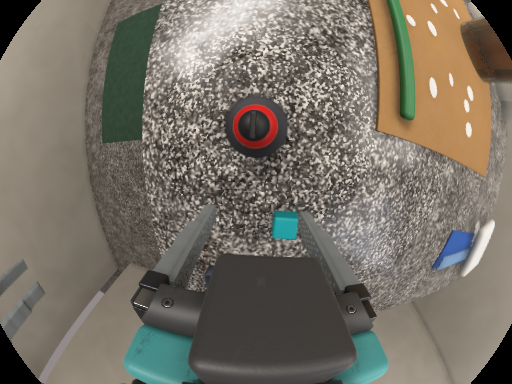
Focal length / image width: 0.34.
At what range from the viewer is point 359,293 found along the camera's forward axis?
0.064 meters

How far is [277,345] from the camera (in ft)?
0.072

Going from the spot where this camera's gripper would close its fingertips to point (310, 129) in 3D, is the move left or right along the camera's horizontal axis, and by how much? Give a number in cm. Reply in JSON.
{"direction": "right", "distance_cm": 6.9}

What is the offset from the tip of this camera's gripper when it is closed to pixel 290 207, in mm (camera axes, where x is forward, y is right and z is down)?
(79, 48, -1)

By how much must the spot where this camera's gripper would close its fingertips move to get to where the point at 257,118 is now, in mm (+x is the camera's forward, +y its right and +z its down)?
(-7, 0, -96)

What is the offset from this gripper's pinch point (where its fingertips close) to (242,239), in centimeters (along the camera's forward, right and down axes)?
(10.3, -2.3, 5.3)

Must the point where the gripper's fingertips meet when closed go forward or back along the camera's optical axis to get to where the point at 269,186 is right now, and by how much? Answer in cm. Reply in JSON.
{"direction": "forward", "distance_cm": 7.1}

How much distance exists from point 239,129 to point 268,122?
0.100 ft

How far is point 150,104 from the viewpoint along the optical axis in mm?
205

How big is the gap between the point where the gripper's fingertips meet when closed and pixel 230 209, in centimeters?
9.5

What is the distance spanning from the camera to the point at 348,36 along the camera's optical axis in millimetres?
153

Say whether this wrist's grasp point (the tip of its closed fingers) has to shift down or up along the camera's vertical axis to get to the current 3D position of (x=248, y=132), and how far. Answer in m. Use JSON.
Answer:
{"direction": "up", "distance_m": 0.083}

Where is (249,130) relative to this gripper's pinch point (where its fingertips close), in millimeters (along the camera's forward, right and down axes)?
(-8, -8, -82)

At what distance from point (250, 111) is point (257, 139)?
30 millimetres

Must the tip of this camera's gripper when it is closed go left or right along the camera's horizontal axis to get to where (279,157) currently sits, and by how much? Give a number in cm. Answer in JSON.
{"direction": "right", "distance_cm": 2.9}

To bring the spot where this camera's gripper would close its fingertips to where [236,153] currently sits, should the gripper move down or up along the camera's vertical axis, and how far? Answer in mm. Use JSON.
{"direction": "up", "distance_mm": 75}

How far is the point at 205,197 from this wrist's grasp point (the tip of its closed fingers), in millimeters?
113

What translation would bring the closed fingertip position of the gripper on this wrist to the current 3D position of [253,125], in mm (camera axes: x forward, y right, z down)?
(-11, -4, -86)

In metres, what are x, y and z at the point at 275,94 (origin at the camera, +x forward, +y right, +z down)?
(0.196, 0.025, -0.124)

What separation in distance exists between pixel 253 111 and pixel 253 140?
31 mm
